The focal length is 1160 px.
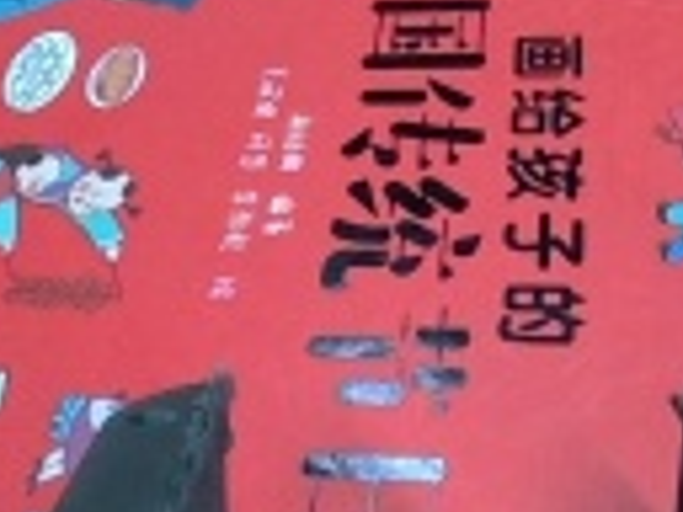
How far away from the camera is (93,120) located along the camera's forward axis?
163mm

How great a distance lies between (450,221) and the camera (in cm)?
14.2

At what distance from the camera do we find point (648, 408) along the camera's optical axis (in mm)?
121

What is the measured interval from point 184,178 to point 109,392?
0.112 feet

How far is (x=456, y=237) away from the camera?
14.1 centimetres

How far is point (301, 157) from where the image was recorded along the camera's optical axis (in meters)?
0.15

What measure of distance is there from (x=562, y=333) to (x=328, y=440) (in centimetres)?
2.9

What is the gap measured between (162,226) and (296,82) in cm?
3.0

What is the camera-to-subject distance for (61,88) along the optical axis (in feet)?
0.56

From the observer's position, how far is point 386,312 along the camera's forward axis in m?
0.13

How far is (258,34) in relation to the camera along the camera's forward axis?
0.17m

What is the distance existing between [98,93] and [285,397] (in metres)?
0.06

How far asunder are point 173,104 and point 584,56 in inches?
2.21

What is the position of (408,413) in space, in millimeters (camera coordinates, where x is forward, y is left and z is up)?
(124, -7, -17)

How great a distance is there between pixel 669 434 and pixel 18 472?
6.9 cm

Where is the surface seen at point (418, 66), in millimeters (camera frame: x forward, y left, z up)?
(163, -11, 25)

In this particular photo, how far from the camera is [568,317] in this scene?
0.428 ft

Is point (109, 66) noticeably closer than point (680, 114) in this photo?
No

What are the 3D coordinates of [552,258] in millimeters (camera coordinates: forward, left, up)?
(136, -25, -1)
